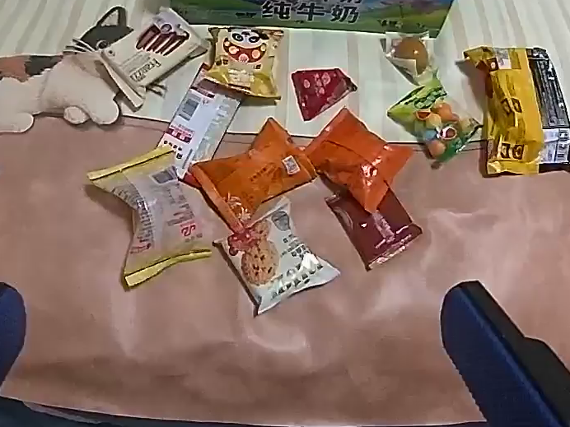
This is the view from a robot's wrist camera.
Q: Is the 20 cm finger gap wide enough to fit the orange bag located at column 349, row 155?
1) No
2) Yes
A: 2) Yes
Q: Right or left? Which way must the yellow chip bag located at column 527, row 125 be moved for it to appear horizontally centred in the photo?
1) left
2) right
A: 1) left
Q: Consider the orange bag located at column 349, row 155. Is the yellow chip bag located at column 527, row 125 to its right or its left in the image?
1) left
2) right
A: 2) right
